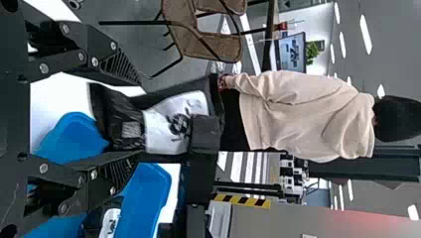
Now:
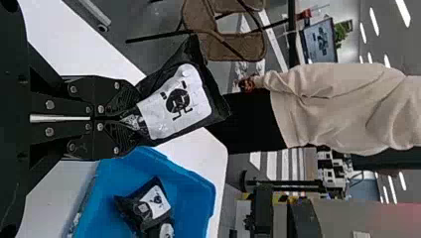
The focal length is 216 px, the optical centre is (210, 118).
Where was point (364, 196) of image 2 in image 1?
[318, 204]
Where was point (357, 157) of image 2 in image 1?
[313, 164]
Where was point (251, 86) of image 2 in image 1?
[223, 86]
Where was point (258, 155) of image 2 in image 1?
[224, 157]
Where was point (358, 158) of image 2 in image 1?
[315, 166]
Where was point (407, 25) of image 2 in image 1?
[368, 52]
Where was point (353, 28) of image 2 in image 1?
[325, 48]
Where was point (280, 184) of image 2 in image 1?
[242, 187]
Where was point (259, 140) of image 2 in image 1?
[225, 140]
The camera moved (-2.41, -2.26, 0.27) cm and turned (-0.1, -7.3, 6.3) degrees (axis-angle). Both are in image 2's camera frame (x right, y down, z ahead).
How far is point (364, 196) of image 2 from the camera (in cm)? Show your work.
Same point in image 1: (318, 204)
Lens distortion: small
With the camera's turn undone = (318, 204) rotated by (0.1, 7.3, -6.3) degrees = (365, 195)
Disparity in x = 365 - 364 = 1 px, too small to triangulate
Depth by eye: about 759.7 cm
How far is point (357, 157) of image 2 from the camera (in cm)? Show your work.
Same point in image 1: (313, 164)
Lens distortion: small
With the camera's turn undone = (313, 164) rotated by (0.1, 7.3, -6.3) degrees = (354, 153)
Disparity in y = 153 - 157 = -4 px, too small to triangulate
Depth by eye: about 156.3 cm
